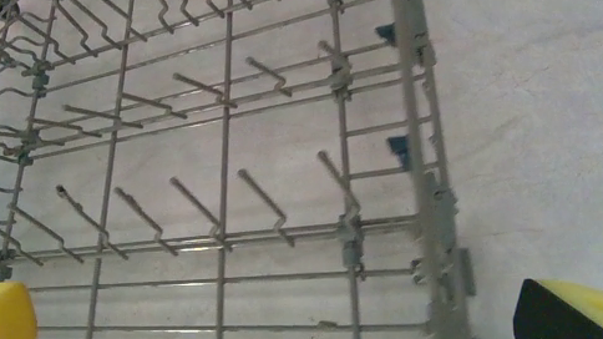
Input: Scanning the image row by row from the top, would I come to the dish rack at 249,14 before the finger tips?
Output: Yes.
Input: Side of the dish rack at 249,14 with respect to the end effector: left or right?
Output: Confirmed: left.
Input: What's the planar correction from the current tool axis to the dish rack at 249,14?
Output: The gripper should go 0.7 in to the left and 1.4 in down.
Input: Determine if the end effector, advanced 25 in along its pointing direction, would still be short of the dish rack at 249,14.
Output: no
